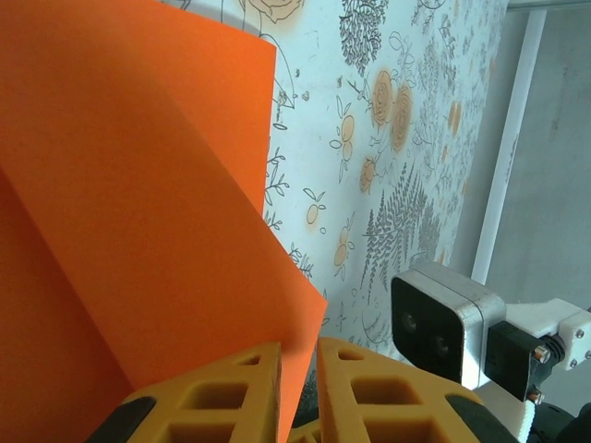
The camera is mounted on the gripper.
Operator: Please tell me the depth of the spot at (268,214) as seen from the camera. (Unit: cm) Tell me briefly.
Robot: Looks like 11.8 cm.
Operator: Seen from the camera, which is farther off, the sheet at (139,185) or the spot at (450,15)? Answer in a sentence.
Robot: That would be the spot at (450,15).
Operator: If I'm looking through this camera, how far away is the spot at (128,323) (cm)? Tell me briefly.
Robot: Roughly 7.3 cm from the viewpoint.
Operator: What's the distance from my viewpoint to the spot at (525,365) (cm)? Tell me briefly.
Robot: 12.8 cm from the camera.
